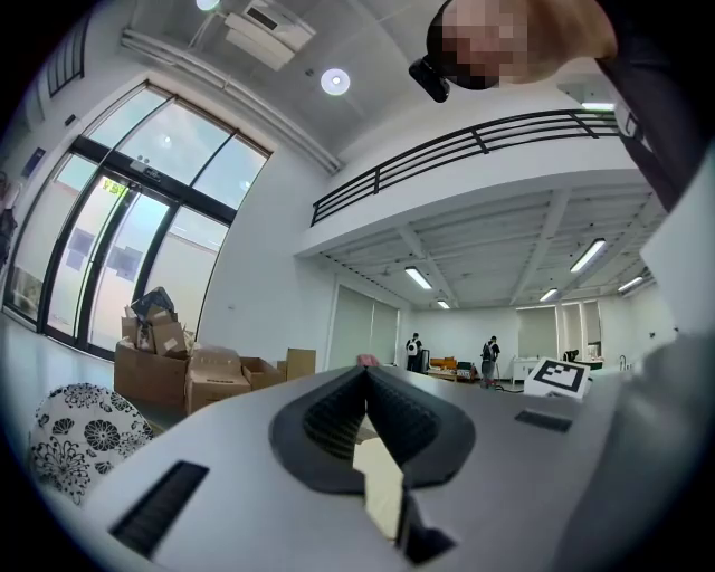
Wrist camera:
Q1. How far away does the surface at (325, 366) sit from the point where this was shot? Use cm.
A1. 319 centimeters.

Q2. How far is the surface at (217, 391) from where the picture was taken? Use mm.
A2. 1023 millimeters.

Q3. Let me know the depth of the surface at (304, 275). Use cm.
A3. 310 centimeters.

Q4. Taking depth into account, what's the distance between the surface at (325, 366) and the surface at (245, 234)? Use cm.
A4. 286 centimeters.

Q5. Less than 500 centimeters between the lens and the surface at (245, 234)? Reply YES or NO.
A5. YES.

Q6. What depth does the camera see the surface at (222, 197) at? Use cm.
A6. 218 centimeters.

